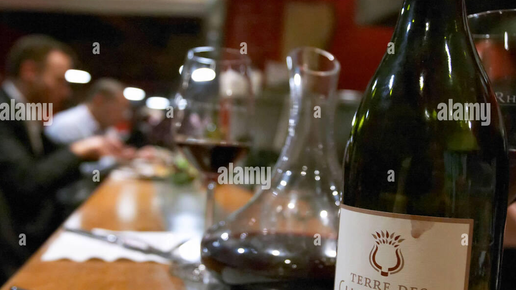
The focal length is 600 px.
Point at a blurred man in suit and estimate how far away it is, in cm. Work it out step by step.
Position in the image: (27, 140)
Endpoints: (29, 37), (31, 251)
Span in pixels = sqrt((31 - 29)**2 + (251 - 37)**2) = 214 px
True span ~ 64.8 cm
Depth = focal length * true span / span in pixels = 600 * 64.8 / 214 = 181.7 cm
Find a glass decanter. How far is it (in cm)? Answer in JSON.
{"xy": [289, 202], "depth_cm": 54.3}
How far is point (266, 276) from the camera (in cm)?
48.2
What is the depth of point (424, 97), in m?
0.41
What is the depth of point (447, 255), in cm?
35.6
